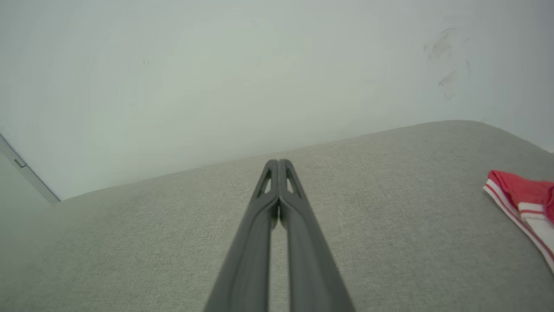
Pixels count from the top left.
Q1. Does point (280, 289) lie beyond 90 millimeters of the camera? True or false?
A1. true

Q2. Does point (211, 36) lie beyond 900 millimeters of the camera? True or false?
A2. false

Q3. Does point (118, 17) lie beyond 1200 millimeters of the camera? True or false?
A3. false

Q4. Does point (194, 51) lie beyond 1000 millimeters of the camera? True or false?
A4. false

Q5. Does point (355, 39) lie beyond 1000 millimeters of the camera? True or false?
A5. false

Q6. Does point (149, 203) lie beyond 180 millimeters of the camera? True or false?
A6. true

